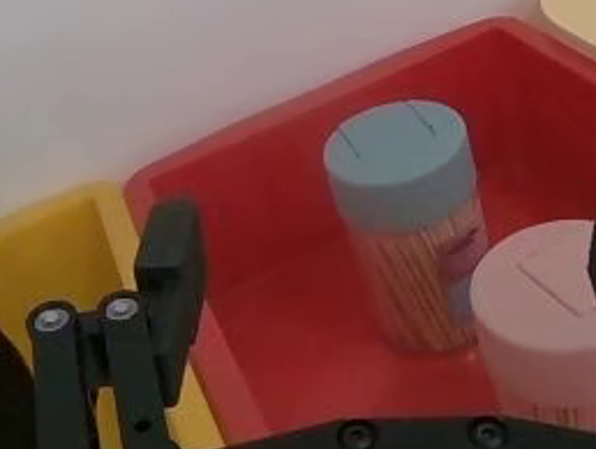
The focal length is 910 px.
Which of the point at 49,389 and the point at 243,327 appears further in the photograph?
the point at 243,327

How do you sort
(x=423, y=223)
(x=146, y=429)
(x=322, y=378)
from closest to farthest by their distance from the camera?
(x=146, y=429) < (x=423, y=223) < (x=322, y=378)

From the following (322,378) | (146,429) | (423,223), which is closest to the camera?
(146,429)

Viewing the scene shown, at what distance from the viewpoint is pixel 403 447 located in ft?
0.380

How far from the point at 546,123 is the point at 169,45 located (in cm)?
16.4

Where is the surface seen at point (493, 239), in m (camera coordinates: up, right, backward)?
(-0.006, 0.084, -0.386)

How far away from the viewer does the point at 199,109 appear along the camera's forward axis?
377 millimetres

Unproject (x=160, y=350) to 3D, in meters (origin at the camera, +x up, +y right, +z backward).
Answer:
(-0.020, -0.022, -0.151)

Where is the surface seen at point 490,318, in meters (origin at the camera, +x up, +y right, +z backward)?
(-0.024, 0.050, -0.236)

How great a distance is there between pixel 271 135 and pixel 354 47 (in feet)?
0.180

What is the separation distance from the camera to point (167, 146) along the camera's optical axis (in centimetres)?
37.8

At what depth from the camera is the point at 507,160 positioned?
1.382ft

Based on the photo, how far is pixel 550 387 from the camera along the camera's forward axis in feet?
0.745

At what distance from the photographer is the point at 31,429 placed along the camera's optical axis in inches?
12.36

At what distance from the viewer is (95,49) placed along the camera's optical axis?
1.137 feet

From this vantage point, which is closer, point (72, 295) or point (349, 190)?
point (349, 190)

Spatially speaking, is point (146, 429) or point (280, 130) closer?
point (146, 429)

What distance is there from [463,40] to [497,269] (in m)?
0.177

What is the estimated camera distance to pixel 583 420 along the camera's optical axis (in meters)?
0.230

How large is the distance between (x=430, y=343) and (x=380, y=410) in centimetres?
3.2

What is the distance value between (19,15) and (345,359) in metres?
0.176

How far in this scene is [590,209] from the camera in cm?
37.8

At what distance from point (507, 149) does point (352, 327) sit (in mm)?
118
